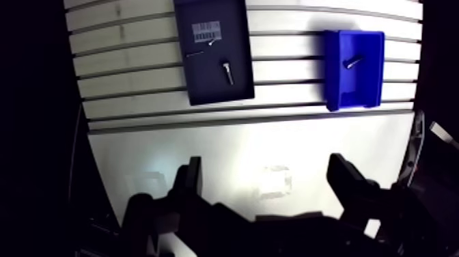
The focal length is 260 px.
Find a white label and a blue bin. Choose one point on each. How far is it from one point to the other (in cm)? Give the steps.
White label: pixel (206, 29), depth ≈ 46.0 cm
Blue bin: pixel (354, 46), depth ≈ 47.5 cm
Gap in the image plane ≈ 30.7 cm
Depth gap = 47.5 − 46.0 = 1.5 cm
Distance = √(gap in the image plane² + depth gap²) = √(30.7² + 1.5²) = 30.7 cm
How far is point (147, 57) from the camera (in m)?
0.486
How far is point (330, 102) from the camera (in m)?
0.494
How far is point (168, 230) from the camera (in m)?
0.124
